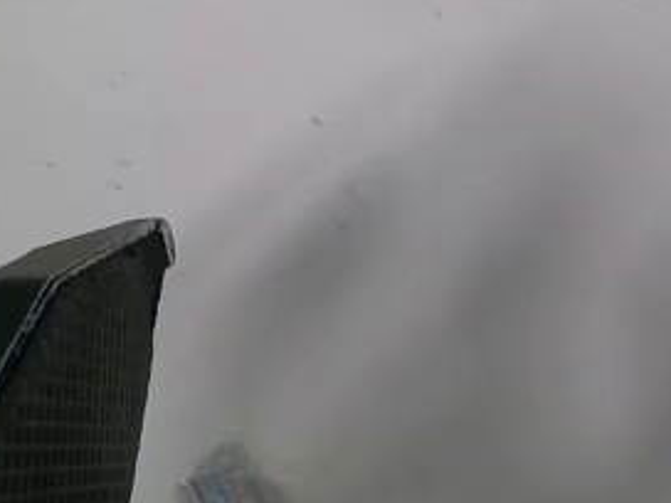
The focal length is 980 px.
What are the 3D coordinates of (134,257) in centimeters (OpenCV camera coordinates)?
(-1.9, 0.0, 9.3)

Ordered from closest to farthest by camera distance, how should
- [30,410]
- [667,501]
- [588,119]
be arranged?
[30,410]
[667,501]
[588,119]

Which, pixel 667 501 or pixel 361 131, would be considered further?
pixel 361 131

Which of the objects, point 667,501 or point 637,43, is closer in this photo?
point 667,501

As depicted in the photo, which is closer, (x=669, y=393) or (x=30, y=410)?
(x=30, y=410)

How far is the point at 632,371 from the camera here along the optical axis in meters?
0.170

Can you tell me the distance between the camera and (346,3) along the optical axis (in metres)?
0.225

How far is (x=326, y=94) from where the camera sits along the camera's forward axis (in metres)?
0.212

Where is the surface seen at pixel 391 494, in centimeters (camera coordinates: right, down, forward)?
(1.0, 4.1, 16.7)

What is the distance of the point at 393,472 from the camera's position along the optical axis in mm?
169

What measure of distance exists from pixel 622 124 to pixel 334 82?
0.063 m

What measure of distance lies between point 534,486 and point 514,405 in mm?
15

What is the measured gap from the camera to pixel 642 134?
0.196 meters

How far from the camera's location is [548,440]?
167mm

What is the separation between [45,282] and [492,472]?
107 mm

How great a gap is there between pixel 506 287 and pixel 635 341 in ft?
0.084

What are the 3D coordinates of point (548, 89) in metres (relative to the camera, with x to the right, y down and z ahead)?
(0.046, -0.035, 0.206)

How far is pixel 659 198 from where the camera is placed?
0.188 m

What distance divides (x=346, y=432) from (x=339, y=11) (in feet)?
0.332

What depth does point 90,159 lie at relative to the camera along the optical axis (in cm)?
20.8

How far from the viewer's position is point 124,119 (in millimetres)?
213

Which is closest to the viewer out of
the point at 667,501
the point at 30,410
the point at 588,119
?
the point at 30,410

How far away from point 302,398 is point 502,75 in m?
0.084
